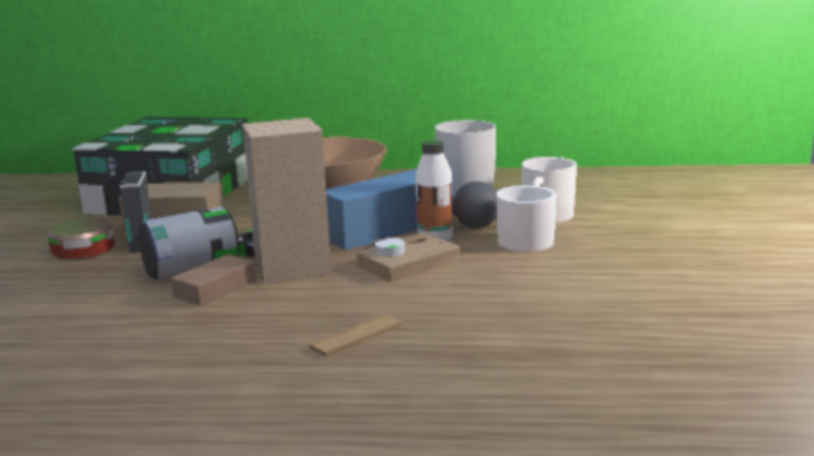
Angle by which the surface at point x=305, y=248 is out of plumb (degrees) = 0
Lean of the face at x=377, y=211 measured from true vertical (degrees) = 0
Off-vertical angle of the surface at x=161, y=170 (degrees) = 0
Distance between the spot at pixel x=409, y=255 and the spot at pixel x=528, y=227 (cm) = 16
